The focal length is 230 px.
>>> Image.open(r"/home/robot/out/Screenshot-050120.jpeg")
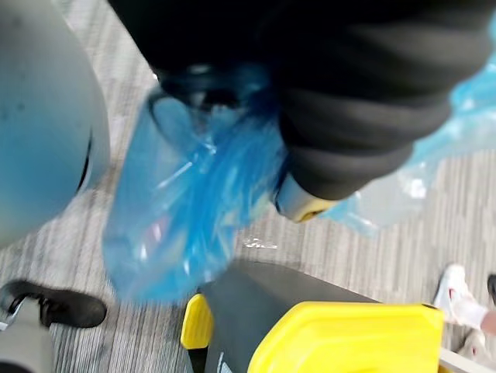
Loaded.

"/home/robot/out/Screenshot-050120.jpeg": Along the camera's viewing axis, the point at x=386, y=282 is 935 millimetres out.
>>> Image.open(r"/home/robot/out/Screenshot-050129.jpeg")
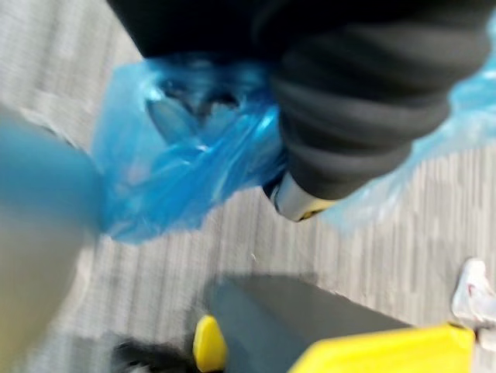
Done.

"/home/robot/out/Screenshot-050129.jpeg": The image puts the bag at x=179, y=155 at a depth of 88 millimetres.
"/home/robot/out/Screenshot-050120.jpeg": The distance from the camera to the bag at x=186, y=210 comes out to 98 millimetres.
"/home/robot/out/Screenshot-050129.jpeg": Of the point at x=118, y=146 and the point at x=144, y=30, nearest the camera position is the point at x=144, y=30.
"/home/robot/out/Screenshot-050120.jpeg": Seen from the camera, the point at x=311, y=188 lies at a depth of 78 millimetres.
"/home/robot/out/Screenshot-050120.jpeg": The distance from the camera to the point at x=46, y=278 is 482 millimetres.
